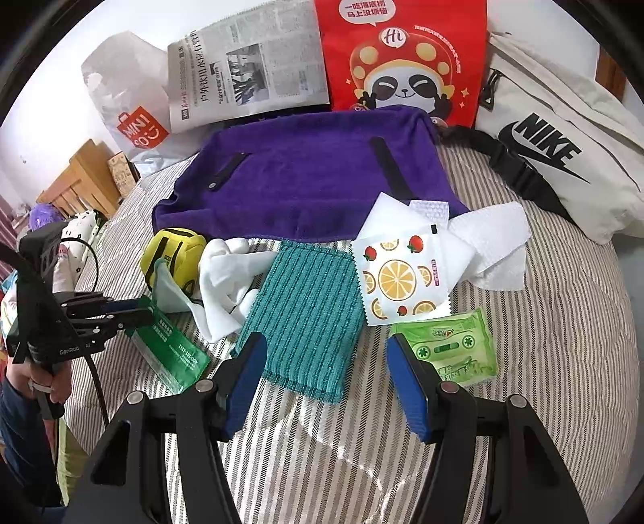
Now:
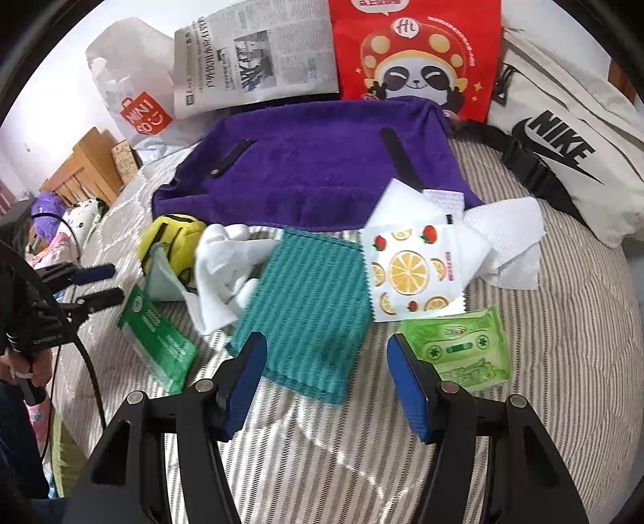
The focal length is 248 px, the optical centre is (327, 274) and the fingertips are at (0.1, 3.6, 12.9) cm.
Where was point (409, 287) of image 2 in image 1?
[398, 293]
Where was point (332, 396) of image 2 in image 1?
[331, 395]
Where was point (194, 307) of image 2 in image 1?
[199, 317]
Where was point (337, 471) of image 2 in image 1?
[337, 465]
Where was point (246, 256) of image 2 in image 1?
[247, 269]
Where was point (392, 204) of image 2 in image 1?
[381, 216]
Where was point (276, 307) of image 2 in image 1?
[276, 315]
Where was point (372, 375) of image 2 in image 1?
[367, 375]
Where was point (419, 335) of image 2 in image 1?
[409, 337]
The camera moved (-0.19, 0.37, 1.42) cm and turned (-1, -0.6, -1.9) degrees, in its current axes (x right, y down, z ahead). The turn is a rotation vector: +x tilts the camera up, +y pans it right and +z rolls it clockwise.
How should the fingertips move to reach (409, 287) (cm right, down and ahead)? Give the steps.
Same point in image 1: (398, 293)
Lens distortion: small
Corrected for the turn = (398, 293) rotated by (1, 0.6, 1.9) degrees = (400, 291)
Parallax in x = 400 - 409 = -9 px, too small to triangulate
Estimated depth: about 15.3 cm
Right of the camera: about 5.3 cm
Down from the camera: about 0.9 cm
From the fingertips = (right, down, depth) - fingertips = (5.3, 0.9, 15.3) - (0.1, 3.6, 12.9) = (5.2, -2.7, 2.4) cm
If I closed now, would that point be between the fingertips? no
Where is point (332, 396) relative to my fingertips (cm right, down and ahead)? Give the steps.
Same point in image 1: (331, 395)
Lens distortion: small
Corrected for the turn = (331, 395) rotated by (1, 0.6, 1.9) degrees = (330, 390)
Parallax in y = 390 - 396 = -6 px, too small to triangulate
Estimated depth: about 14.1 cm
Right of the camera: about 0.3 cm
Down from the camera: about 7.6 cm
From the fingertips = (right, down, depth) - fingertips = (0.3, 7.6, 14.1) - (0.1, 3.6, 12.9) = (0.2, 4.0, 1.2) cm
If I closed now, would that point be between the fingertips? no
